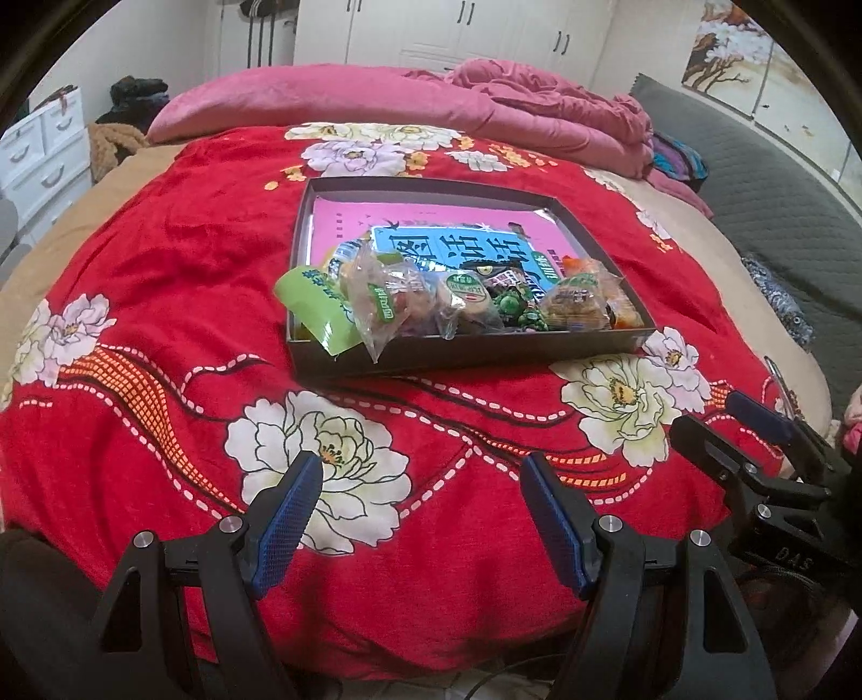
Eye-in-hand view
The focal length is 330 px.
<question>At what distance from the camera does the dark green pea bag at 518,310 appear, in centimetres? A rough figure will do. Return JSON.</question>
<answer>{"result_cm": 22}</answer>
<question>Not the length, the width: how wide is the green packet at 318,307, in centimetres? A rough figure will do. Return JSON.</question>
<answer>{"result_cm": 3}</answer>
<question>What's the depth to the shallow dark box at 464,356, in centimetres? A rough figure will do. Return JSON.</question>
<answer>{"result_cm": 21}</answer>
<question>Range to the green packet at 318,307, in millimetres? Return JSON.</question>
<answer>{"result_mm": 180}</answer>
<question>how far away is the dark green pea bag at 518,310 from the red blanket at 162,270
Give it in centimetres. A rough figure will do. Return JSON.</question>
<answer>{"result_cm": 31}</answer>
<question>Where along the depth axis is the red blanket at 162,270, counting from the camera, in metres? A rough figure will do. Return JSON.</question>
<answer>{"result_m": 0.22}</answer>
